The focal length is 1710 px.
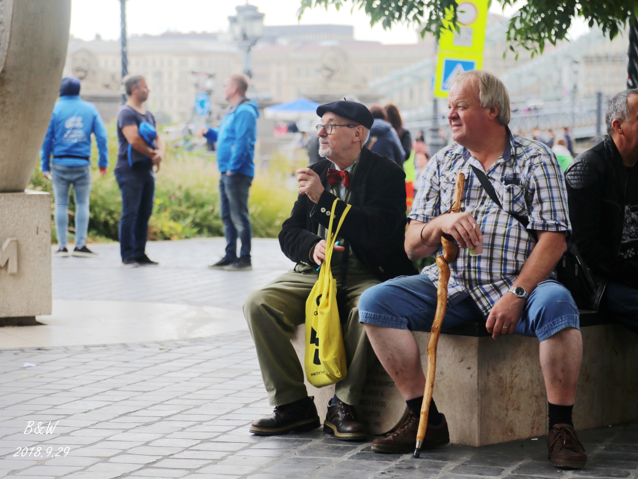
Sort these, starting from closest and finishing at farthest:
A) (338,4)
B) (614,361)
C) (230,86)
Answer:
(614,361) → (338,4) → (230,86)

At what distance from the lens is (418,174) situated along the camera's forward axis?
28800mm

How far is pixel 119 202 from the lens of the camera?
25.5 meters

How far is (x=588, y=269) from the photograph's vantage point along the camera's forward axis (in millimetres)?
7936

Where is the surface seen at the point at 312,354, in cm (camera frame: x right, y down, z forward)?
(-3, 51, 756)

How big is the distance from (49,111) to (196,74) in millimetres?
49577

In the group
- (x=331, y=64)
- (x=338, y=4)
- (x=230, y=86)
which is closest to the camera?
(x=338, y=4)

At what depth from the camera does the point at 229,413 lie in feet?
27.4

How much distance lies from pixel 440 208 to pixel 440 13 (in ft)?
13.7

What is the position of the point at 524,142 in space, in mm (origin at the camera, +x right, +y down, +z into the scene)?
(883, -415, 7348)

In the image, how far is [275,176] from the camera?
30.7 meters

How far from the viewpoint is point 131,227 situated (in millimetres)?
19119

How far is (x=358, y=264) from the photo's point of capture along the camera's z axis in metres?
8.09

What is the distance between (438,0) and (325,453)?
467cm

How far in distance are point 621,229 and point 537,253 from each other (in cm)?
109

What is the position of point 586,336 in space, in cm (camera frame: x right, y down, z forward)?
(120, 43, 764)

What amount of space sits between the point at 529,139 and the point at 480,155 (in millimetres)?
235

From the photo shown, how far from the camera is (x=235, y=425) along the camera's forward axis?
7.95 metres

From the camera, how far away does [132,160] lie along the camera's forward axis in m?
18.7

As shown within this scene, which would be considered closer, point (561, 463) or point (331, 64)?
point (561, 463)

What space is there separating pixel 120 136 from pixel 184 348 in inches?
304

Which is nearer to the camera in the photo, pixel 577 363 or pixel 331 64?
pixel 577 363

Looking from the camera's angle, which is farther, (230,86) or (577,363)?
(230,86)
